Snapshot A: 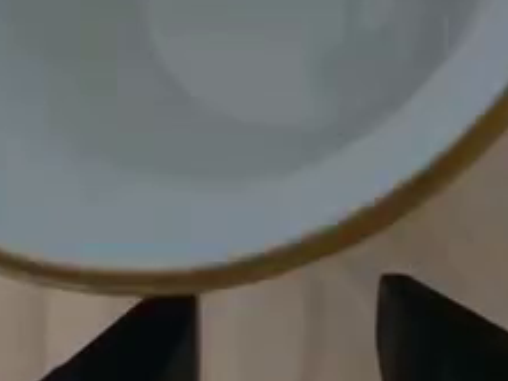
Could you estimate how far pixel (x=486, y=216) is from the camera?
Close to 16.9 centimeters.
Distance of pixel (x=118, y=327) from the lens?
That's 8.6 centimeters.
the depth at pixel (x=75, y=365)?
It's about 7.5 centimeters away.
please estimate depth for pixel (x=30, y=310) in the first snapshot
24.2 centimeters.
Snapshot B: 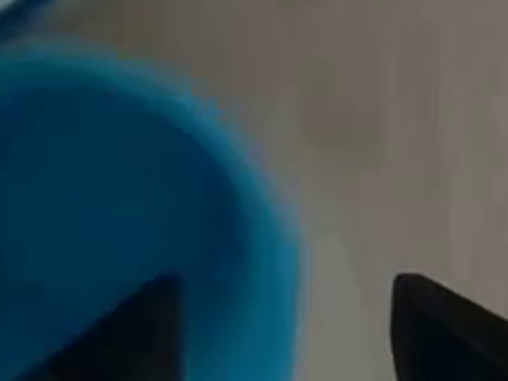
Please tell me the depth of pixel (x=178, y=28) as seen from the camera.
20.5 centimeters or so.
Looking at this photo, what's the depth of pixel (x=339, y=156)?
Around 21.9 centimeters.
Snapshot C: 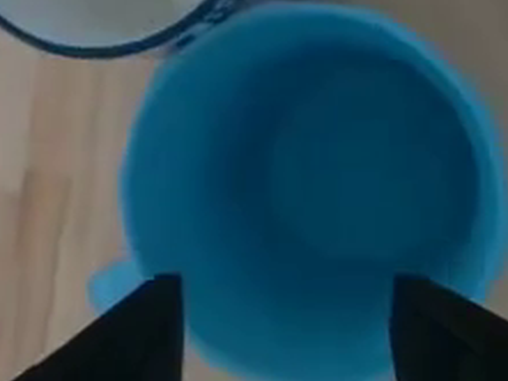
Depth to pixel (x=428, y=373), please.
That's 9.1 centimeters.
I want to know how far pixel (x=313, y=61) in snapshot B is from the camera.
Somewhere near 20.9 centimeters.
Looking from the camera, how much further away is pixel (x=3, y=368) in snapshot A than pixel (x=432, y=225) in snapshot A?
By about 7.3 centimeters.
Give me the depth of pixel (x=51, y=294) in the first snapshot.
Approximately 24.0 centimeters.
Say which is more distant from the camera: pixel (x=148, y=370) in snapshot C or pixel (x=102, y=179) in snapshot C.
That would be pixel (x=102, y=179) in snapshot C.
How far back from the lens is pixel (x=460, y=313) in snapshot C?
I'd estimate 9.1 centimeters.
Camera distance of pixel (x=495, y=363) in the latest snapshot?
Approximately 7.7 centimeters.
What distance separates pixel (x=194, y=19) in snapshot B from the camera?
20.4 centimeters or so.
